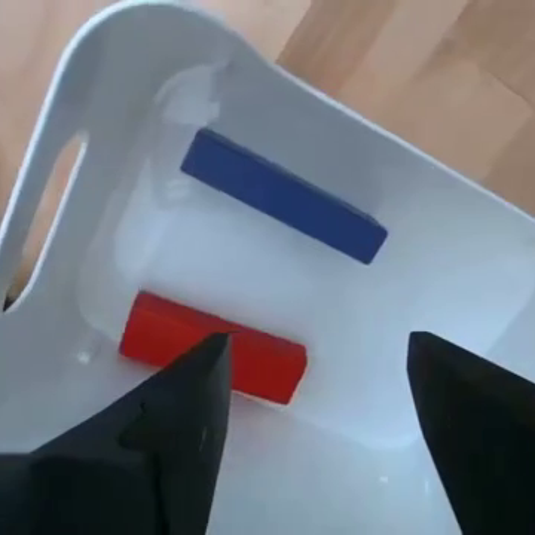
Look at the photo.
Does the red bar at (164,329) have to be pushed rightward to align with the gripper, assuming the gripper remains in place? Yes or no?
Yes.
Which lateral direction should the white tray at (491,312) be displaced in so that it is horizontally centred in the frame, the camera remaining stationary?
Left.
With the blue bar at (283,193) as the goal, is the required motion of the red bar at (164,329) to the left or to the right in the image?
Right.
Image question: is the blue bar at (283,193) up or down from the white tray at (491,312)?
Up.
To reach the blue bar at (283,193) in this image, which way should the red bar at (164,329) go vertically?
Up.
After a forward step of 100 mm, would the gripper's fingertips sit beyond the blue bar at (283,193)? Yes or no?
Yes.
